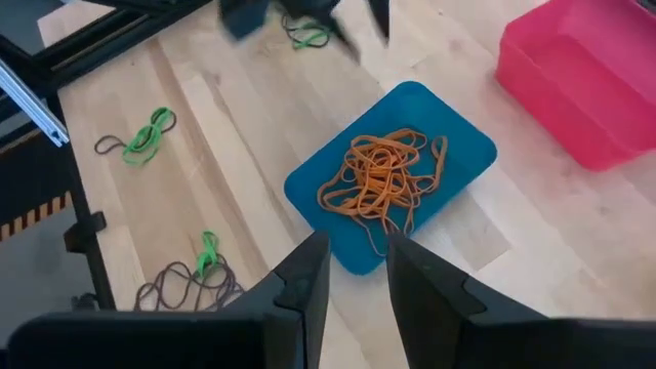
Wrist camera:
Query: If the red basket at (577,68) swapped spots with whatever lies at the centre of the frame, would the centre item head right or left?
Result: Right
Query: With 12 o'clock as straight ahead, which is closer to the direction of the red basket at (577,68) for a viewer at the camera looking where it looks: 9 o'clock or 3 o'clock?
Result: 3 o'clock
